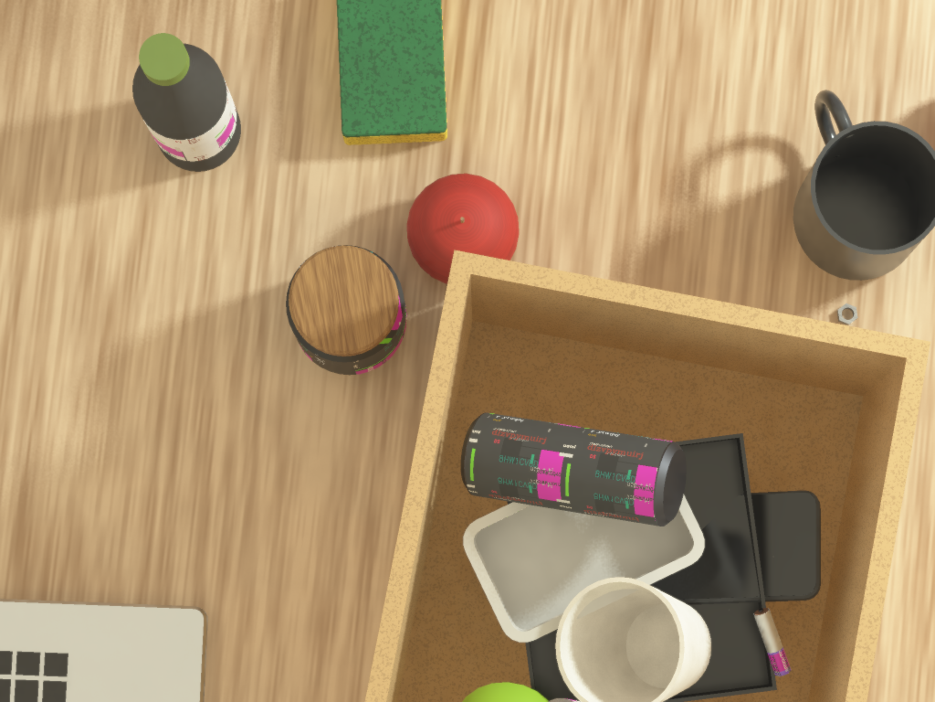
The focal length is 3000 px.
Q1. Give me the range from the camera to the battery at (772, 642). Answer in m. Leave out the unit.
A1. 1.90

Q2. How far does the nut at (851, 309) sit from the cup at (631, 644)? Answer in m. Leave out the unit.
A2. 0.30

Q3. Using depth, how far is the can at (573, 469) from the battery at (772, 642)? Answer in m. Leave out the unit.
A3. 0.18

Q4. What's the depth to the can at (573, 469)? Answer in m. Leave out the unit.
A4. 1.85

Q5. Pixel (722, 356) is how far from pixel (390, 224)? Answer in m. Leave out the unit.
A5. 0.25

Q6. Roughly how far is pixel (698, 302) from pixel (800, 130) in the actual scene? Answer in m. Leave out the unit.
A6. 0.28

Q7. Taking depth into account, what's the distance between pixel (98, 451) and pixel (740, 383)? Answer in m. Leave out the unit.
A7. 0.45

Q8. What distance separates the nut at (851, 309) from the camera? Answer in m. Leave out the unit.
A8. 2.07

